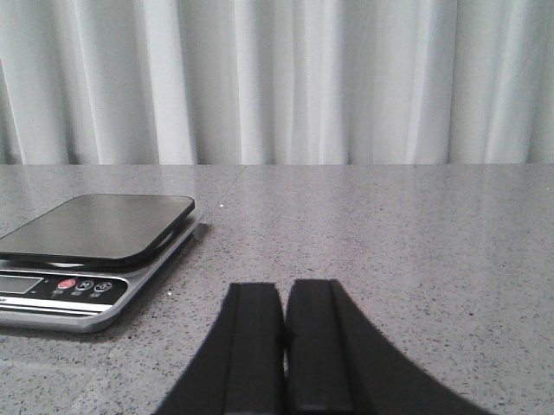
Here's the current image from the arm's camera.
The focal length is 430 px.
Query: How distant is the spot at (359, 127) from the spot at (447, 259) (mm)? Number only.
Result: 374
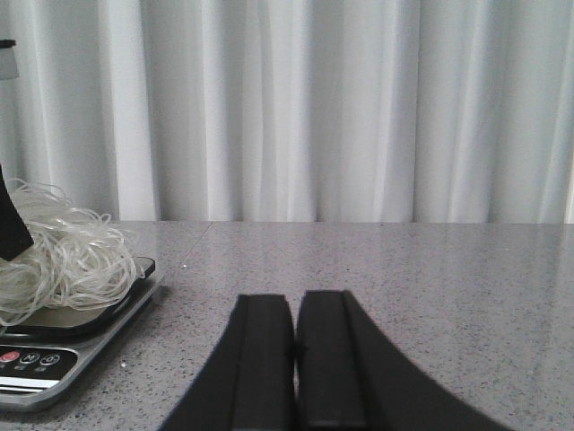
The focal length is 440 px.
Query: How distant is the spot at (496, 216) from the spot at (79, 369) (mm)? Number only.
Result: 665
